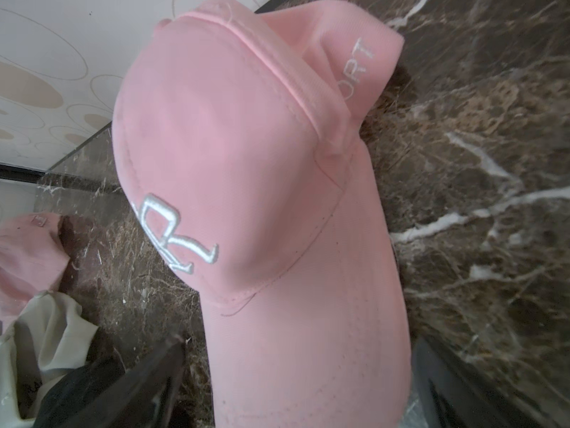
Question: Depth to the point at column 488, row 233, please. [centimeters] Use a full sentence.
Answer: In camera coordinates, the point at column 488, row 233 has a depth of 10.3 centimeters.

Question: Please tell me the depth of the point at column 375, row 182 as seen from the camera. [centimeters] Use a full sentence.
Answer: The estimated depth of the point at column 375, row 182 from the camera is 13.4 centimeters.

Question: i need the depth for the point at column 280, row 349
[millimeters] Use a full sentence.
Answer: The point at column 280, row 349 lies at roughly 119 millimeters from the camera.

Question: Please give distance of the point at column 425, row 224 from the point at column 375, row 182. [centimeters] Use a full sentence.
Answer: The straight-line distance between the point at column 425, row 224 and the point at column 375, row 182 is 3.4 centimeters.

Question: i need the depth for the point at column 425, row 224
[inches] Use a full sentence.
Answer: The point at column 425, row 224 is at a depth of 4.7 inches.

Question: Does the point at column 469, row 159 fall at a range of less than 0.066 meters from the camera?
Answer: no

